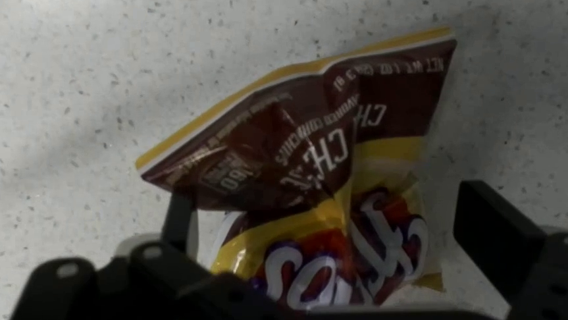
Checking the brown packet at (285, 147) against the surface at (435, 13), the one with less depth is the brown packet at (285, 147).
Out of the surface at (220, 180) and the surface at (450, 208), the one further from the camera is the surface at (450, 208).
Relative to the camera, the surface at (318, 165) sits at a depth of 0.15m.
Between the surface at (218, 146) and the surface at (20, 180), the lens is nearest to the surface at (218, 146).
